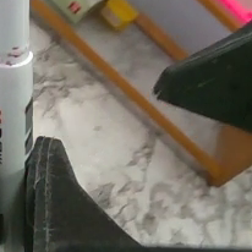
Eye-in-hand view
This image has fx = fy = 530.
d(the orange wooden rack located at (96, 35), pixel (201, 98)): 45 cm
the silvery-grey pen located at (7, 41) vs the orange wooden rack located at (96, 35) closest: the silvery-grey pen
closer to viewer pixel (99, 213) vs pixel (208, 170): pixel (99, 213)
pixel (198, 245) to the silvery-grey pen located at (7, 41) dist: 49 cm
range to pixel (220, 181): 64 cm
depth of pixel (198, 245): 57 cm
